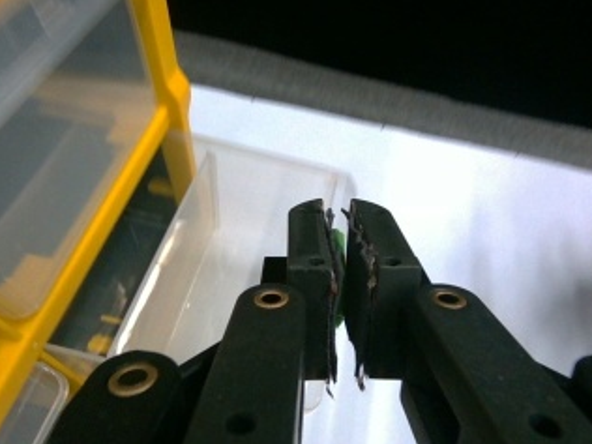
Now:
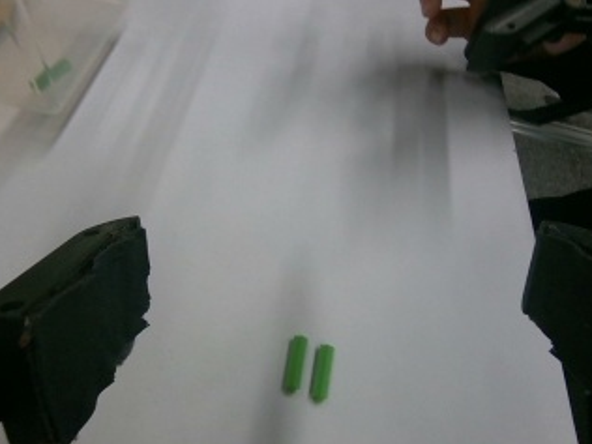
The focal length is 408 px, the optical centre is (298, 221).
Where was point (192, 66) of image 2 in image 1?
hidden
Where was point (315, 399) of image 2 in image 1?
out of view
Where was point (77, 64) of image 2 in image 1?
hidden
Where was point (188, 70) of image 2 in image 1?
hidden
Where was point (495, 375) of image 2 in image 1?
out of view
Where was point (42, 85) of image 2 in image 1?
hidden
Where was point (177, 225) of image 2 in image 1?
out of view
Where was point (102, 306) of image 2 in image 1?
on the gripper
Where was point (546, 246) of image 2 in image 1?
on the gripper
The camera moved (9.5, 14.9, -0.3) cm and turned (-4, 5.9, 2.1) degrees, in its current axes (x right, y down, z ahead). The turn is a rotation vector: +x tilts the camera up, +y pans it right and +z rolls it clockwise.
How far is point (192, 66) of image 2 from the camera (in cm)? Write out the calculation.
Same point in image 1: hidden, so can't triangulate
Depth ≈ 28.7 cm
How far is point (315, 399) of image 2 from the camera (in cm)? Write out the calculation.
Same point in image 1: out of view, so can't triangulate
Depth ≈ 18.5 cm
